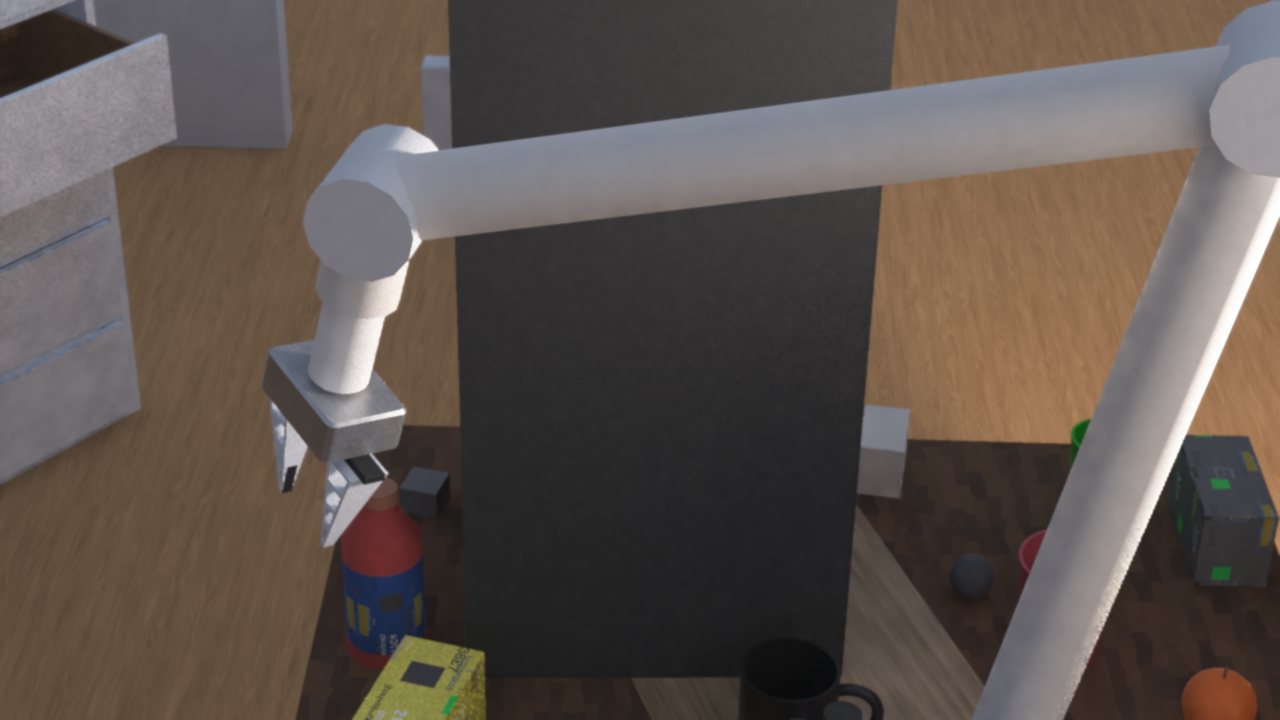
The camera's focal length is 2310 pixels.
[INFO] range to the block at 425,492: 2.12m
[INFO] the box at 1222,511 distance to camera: 2.03m
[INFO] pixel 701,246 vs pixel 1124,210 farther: pixel 1124,210
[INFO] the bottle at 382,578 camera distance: 1.90m
